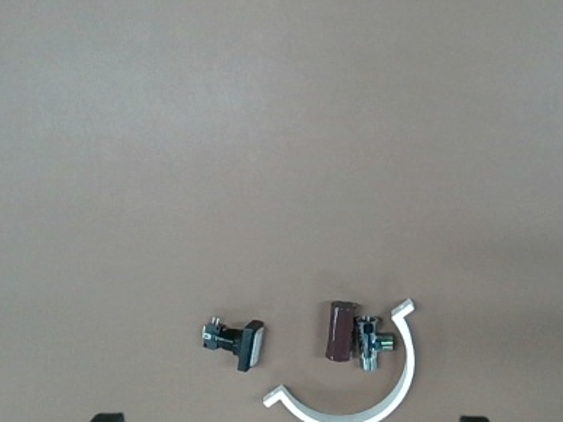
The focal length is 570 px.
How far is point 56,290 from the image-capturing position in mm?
661

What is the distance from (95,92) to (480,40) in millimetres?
416

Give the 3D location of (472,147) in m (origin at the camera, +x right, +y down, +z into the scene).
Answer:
(0.204, -0.068, 0.592)

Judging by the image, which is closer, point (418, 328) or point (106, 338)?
point (418, 328)

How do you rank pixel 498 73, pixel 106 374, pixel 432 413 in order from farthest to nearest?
1. pixel 106 374
2. pixel 432 413
3. pixel 498 73

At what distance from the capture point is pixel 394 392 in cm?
61.4

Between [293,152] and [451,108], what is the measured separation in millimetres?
175

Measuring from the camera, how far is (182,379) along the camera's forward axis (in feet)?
2.141

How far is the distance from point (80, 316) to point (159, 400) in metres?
0.133

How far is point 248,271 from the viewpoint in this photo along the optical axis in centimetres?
63.2

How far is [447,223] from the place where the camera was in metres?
0.602

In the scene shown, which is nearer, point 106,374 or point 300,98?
point 300,98

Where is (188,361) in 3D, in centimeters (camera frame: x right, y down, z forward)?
(-10.6, 17.3, 65.0)

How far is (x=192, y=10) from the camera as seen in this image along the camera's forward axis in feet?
2.014

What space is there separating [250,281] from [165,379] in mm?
154

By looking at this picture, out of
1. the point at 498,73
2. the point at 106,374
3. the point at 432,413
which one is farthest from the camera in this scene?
the point at 106,374

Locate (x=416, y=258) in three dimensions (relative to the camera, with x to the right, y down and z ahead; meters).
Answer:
(0.149, 0.052, 0.609)

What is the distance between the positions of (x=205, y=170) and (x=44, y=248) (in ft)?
0.676

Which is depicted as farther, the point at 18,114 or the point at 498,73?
the point at 18,114

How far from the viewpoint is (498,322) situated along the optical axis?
1.983 feet

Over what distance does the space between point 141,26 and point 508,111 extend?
40.0 centimetres

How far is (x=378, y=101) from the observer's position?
1.967 ft

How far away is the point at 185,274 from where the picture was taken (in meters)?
0.641
